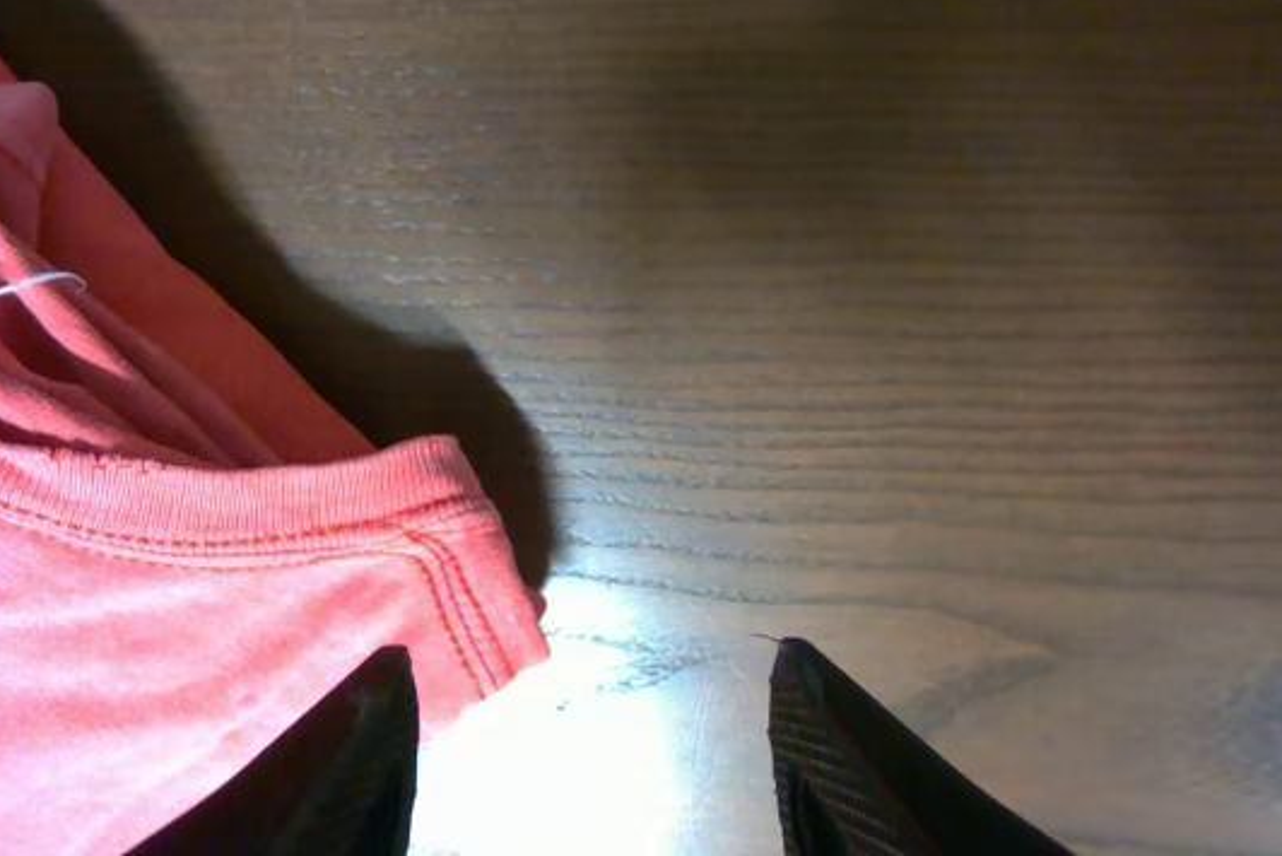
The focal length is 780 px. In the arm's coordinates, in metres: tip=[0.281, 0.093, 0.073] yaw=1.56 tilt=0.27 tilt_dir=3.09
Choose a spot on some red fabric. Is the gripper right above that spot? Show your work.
Red fabric: pixel (131, 543)
Going straight down, the gripper lands at: (585, 512)
Offset right in the picture ≈ -0.078 m
Offset up in the picture ≈ 0.008 m (as if seen from straight overhead; perspective puts the point's pixel below the landing spot)
Picture right, in the arm's axes = (cos(yaw), sin(yaw)) = (cos(1.56), sin(1.56)) = (0.011, 1.000)
Picture up, in the arm's axes = (-sin(yaw), cos(yaw)) = (-1.000, 0.011)
Move = offset right × picture right + offset up × picture up = -0.078 × (0.011, 1.000) + 0.008 × (-1.000, 0.011) = (-0.009, -0.078) m
New position = tip + move = (0.281, 0.093) + (-0.009, -0.078) = (0.272, 0.015) m
Distance to move = √((-0.009)² + (-0.078)²) = 0.079 m
Lined up (within 0.02 m)? 0.079 ≥ 0.02, so no
